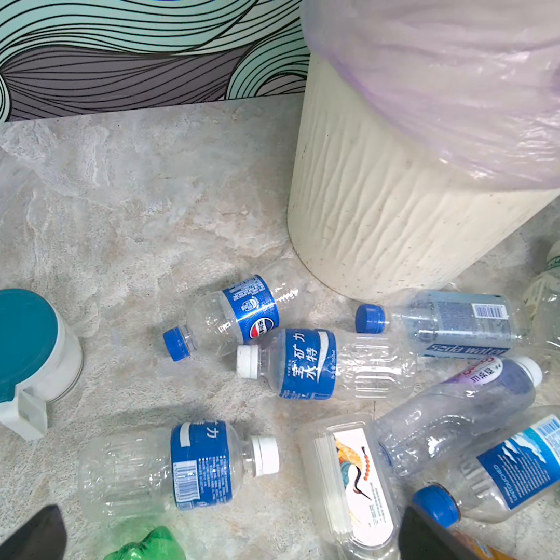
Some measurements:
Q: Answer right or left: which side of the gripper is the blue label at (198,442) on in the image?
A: Left
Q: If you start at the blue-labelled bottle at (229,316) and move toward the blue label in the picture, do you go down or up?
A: Down
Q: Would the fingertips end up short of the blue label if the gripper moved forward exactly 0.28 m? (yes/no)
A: No
